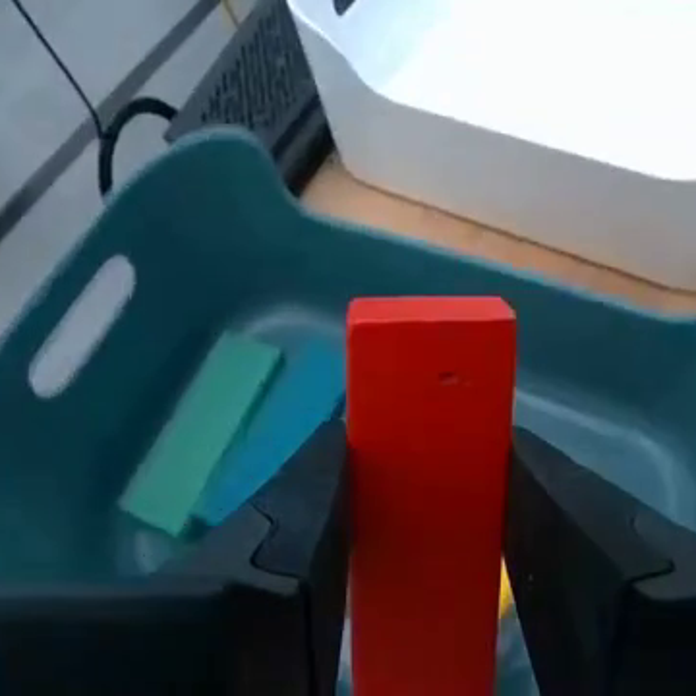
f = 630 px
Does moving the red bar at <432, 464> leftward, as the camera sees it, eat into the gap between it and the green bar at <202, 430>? yes
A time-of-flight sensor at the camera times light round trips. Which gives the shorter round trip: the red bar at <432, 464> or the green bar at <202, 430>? the red bar
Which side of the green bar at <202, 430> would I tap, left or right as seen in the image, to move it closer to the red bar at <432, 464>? left
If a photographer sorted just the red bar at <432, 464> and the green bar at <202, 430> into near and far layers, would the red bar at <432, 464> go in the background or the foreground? the foreground
